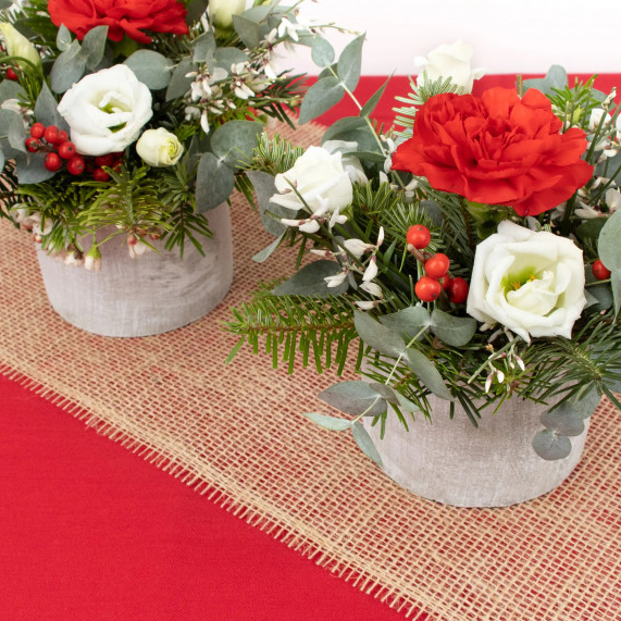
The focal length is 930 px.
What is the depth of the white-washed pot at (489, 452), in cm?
60.0
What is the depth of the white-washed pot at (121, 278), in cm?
75.6
